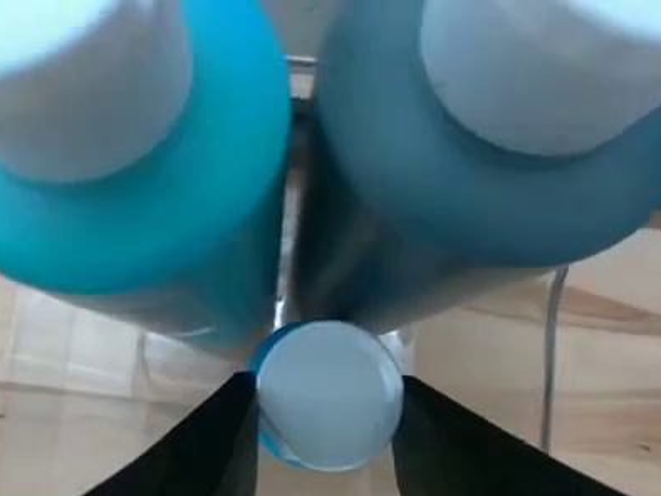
**Question:** Looking at the image, is the pale round cap @ (x=56, y=77) situated on the gripper's left or right? Tell me briefly.
**Answer:** Left, that's it.

**Question:** In the gripper frame, how far must I translate up or down so I'm aligned with the pale round cap @ (x=56, y=77)? Tell me briefly.
**Answer:** Approximately 57 mm up.

